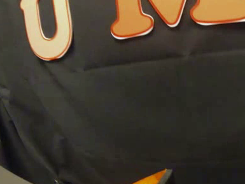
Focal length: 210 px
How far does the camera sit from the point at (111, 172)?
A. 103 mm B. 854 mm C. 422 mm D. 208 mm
B
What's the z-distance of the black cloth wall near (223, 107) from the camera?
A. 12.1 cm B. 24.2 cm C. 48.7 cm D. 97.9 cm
C
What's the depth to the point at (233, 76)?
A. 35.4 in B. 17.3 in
B
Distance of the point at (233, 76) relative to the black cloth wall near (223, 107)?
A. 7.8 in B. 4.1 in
B
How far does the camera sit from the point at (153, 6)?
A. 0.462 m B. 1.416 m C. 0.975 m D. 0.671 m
A
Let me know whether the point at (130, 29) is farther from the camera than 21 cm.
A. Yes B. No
A
